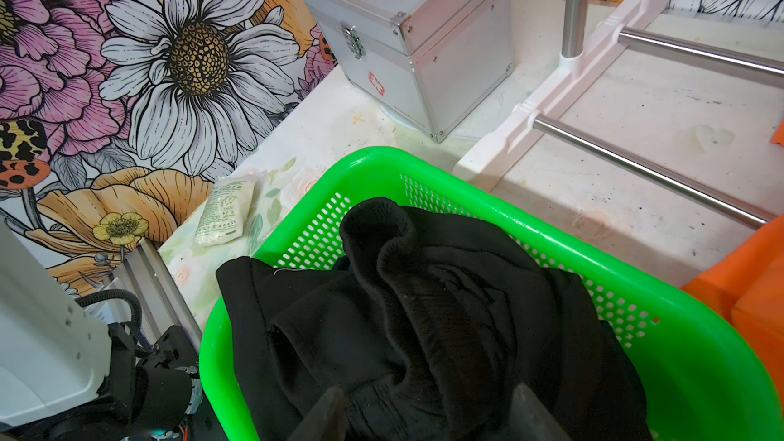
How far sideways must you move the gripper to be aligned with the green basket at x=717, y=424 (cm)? 16.4 cm to the right
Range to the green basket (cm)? Approximately 17.3 cm
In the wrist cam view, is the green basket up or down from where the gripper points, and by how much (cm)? 8.3 cm down
